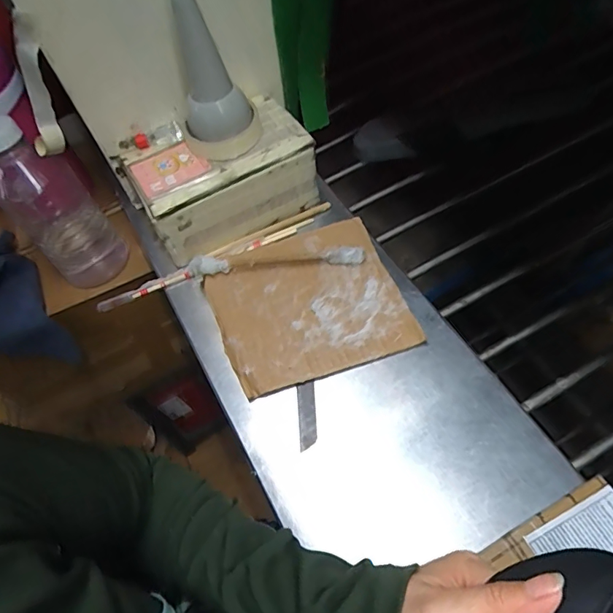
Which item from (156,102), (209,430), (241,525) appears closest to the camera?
(241,525)

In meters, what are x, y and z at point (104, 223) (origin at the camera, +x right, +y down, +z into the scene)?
(-0.269, -0.111, 0.617)

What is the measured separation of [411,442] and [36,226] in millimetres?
497

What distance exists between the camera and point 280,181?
514 mm

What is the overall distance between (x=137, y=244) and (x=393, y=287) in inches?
15.01

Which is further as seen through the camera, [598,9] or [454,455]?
[598,9]

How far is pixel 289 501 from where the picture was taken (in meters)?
0.396

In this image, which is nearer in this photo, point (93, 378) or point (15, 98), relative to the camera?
point (15, 98)

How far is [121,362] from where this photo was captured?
0.776 meters

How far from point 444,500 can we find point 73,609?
0.955 ft

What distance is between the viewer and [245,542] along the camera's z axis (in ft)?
0.941

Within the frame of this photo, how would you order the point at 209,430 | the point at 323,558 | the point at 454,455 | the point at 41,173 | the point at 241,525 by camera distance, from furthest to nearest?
the point at 209,430 > the point at 41,173 > the point at 454,455 > the point at 241,525 > the point at 323,558

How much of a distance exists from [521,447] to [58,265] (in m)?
0.581

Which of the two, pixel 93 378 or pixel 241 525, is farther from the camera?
pixel 93 378

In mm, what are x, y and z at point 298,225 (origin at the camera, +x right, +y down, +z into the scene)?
(-9, -97, 555)

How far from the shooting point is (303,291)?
1.624ft

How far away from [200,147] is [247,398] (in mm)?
276

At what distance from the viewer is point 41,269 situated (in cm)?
68.0

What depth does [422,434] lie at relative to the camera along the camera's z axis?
0.416 meters

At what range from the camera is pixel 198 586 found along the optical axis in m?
0.300

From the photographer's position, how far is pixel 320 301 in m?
0.486

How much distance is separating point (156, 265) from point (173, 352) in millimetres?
212

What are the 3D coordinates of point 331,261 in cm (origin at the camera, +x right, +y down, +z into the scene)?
(2.7, -4.9, 50.4)
